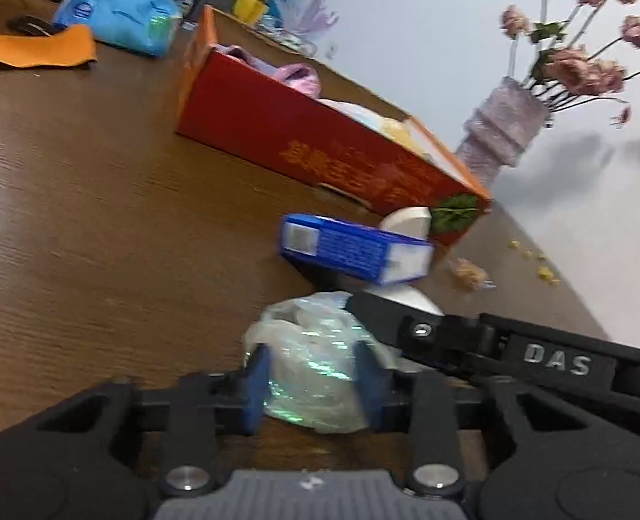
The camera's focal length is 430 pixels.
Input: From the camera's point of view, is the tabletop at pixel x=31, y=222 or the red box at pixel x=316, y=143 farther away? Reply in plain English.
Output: That would be the red box.
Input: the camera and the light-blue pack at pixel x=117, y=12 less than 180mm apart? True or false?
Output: false
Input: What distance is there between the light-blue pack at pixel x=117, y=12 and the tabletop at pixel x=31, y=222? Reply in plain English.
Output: Best guess: 306mm.
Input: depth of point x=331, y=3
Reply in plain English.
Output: Point x=331, y=3 sits about 2048mm away.
